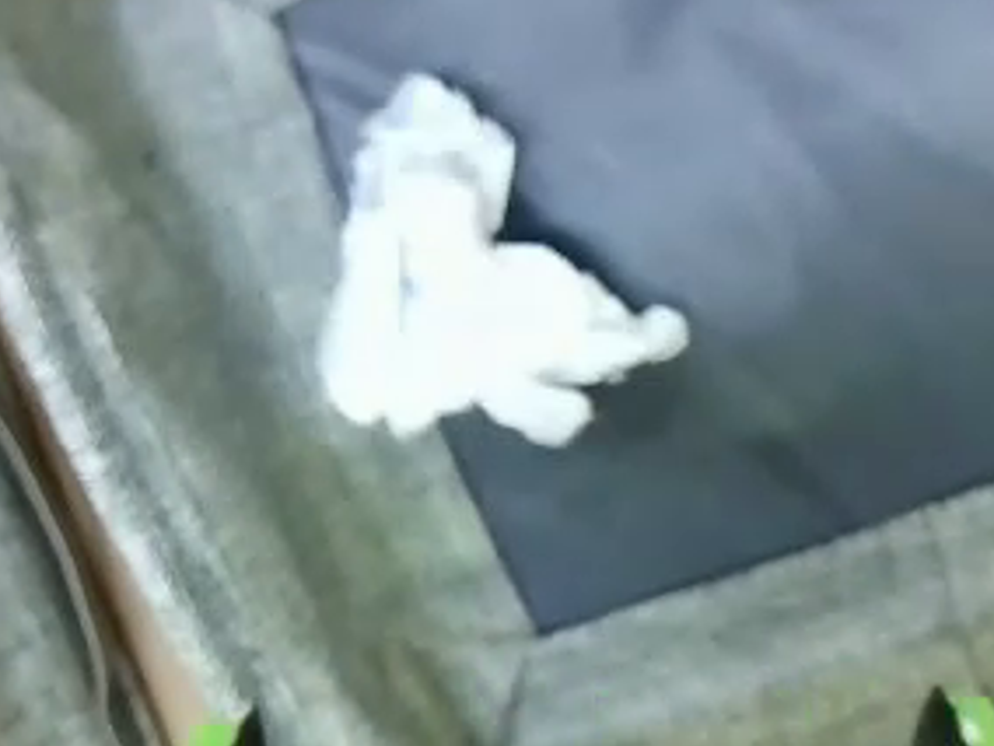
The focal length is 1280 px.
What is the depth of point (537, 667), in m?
0.308
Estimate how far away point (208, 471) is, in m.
0.243
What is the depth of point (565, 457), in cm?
29.4
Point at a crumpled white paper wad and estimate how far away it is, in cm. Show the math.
Position in the image: (463, 278)
Edge pixels: (351, 196), (576, 435)
Size in the image = sqrt((576 - 351)**2 + (435 - 196)**2) = 328 px
Physical size ~ 7.3 cm
Distance from the camera = focal length * physical size / size in the image = 1280 * 7.3 / 328 = 28.5 cm
